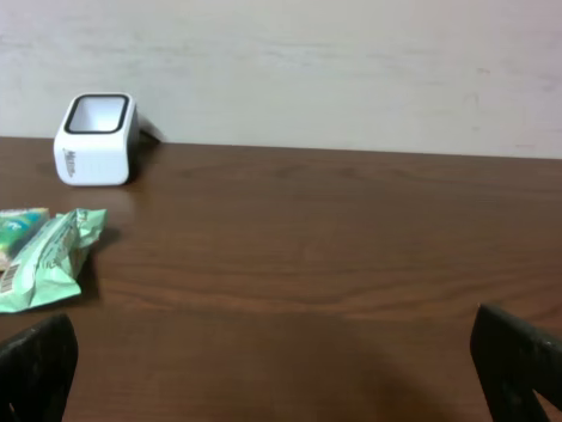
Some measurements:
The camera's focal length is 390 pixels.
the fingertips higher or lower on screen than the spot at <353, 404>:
higher
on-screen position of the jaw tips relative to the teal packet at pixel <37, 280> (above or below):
below
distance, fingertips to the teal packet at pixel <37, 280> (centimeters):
27.0
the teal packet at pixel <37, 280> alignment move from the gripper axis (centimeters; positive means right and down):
[-17.8, 10.5]
